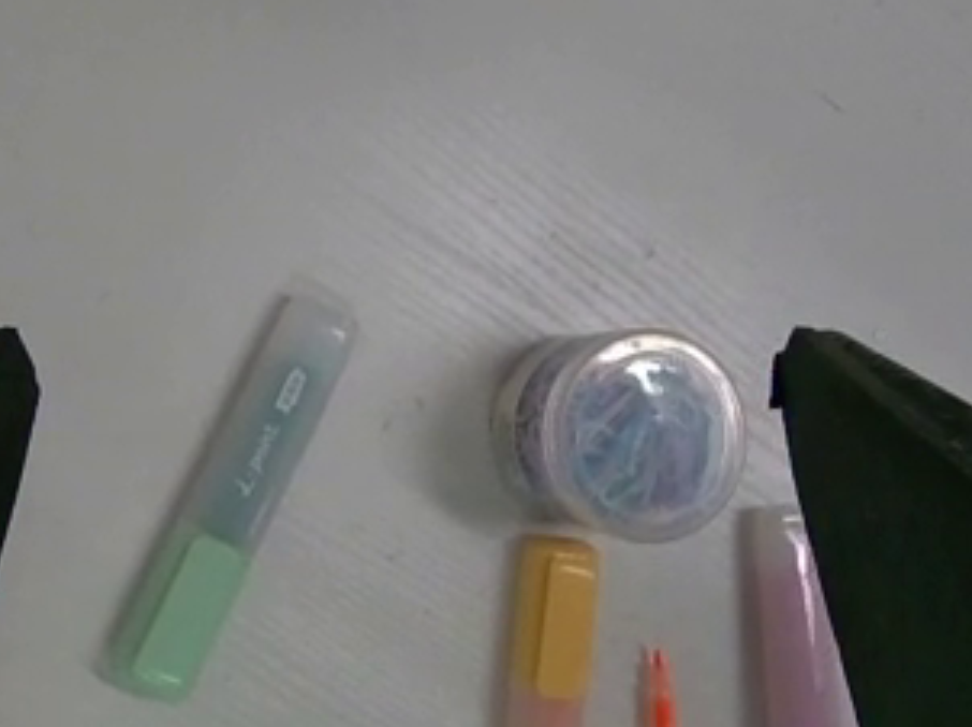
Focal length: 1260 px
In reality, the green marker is 24 millimetres wide.
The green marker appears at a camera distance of 345 millimetres.
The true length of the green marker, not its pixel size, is 118 millimetres.
